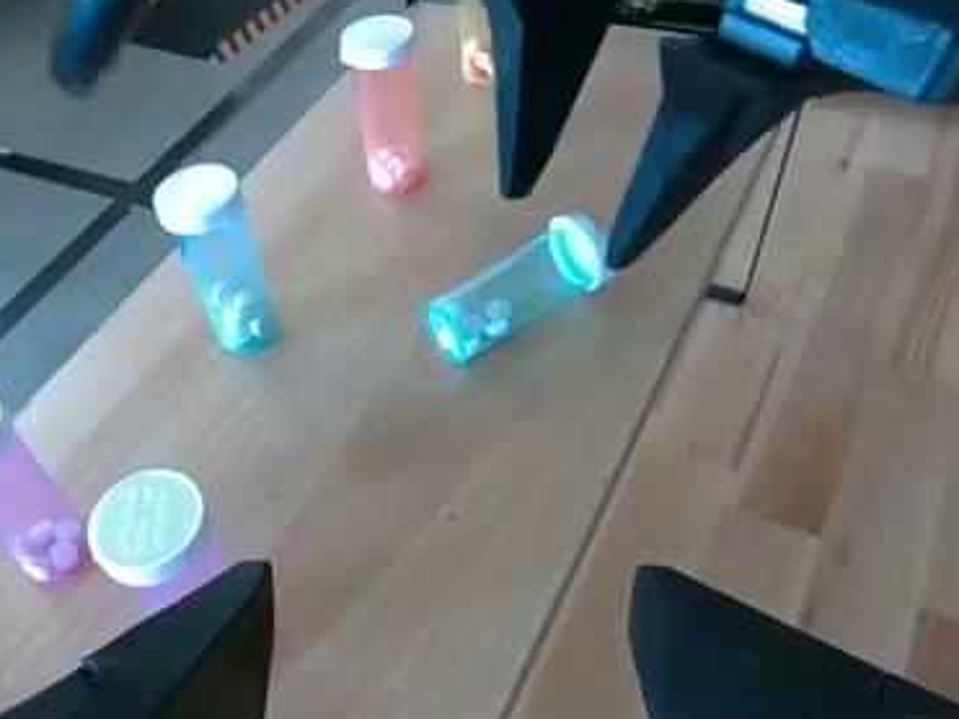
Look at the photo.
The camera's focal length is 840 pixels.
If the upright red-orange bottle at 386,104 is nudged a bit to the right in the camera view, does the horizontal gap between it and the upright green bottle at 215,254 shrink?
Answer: no
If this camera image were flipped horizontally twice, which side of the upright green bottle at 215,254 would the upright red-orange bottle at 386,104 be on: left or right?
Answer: right
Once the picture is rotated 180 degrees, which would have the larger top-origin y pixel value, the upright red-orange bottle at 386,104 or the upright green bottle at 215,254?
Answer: the upright red-orange bottle
